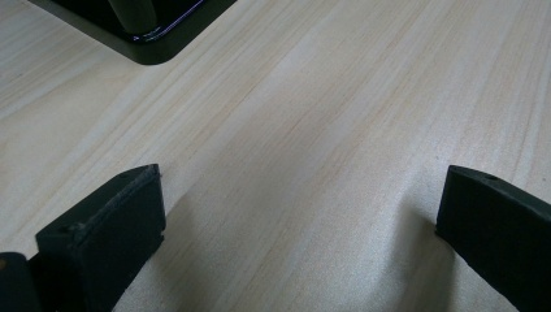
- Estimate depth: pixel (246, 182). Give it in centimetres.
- 10.7 centimetres
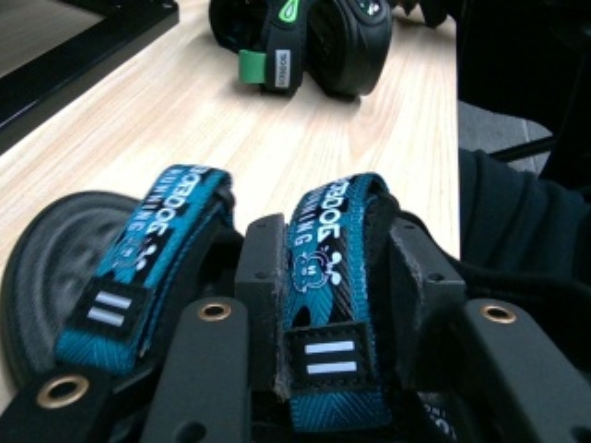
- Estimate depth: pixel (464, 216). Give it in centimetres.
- 34.5 centimetres
